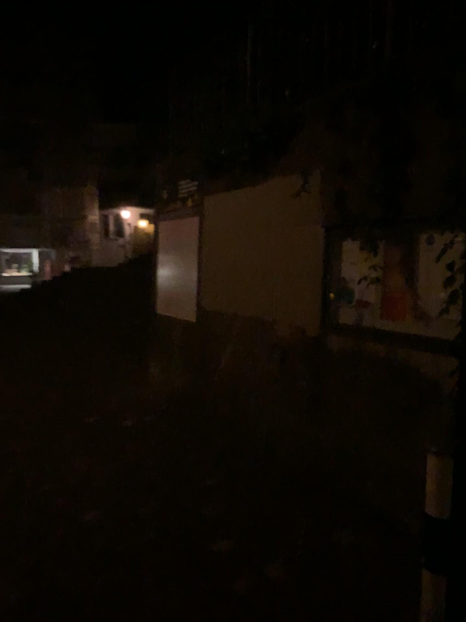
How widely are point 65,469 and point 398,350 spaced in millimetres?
2324

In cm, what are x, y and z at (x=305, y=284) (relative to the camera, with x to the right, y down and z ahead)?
(46, -12, 329)

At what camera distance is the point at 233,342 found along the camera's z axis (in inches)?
160

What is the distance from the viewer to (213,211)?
436 centimetres

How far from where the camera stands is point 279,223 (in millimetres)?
3518

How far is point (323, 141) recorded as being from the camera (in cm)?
291

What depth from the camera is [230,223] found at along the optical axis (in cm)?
409

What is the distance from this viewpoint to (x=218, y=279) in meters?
4.27

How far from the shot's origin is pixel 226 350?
13.7 ft

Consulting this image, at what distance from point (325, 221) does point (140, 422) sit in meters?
2.38

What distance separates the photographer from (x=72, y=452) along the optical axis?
12.5 feet

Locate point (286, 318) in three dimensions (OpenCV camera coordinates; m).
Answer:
(0.36, 0.09, 3.46)

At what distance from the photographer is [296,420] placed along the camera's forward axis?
132 inches

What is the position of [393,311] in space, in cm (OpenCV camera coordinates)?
(83, 4, 270)
